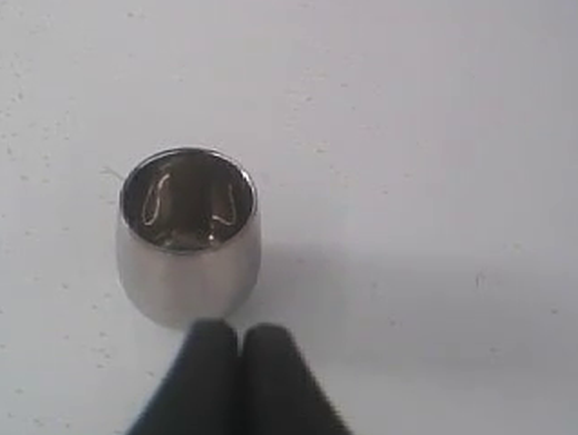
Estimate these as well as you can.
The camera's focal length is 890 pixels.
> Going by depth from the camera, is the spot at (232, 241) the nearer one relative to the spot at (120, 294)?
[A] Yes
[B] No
A
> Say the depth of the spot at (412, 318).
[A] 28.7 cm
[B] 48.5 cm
B
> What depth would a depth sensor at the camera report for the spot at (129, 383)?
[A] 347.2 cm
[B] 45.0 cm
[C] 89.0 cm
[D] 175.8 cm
B
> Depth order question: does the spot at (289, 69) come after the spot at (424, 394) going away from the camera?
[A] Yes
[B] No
A
